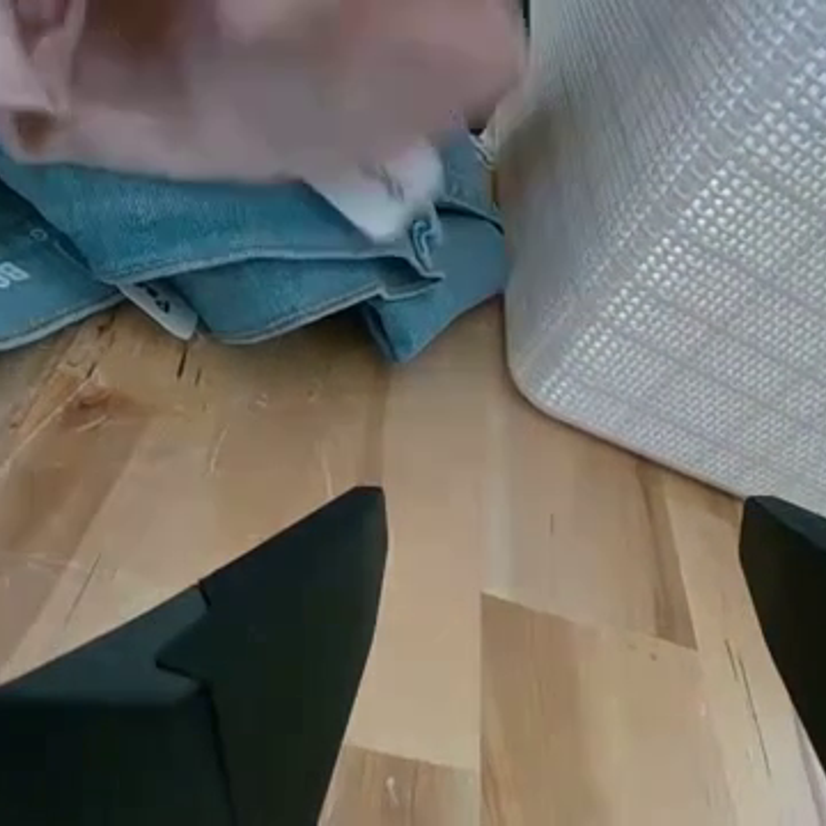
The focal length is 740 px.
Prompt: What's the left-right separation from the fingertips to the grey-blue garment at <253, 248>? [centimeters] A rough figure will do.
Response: 8 cm left

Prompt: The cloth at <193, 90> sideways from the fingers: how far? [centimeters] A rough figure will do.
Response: 9 cm left

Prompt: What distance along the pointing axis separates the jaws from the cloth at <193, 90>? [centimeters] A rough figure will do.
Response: 12 cm

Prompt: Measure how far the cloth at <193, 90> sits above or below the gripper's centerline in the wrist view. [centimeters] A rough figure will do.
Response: 7 cm up

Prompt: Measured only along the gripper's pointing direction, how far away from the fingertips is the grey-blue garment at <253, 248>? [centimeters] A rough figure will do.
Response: 13 cm

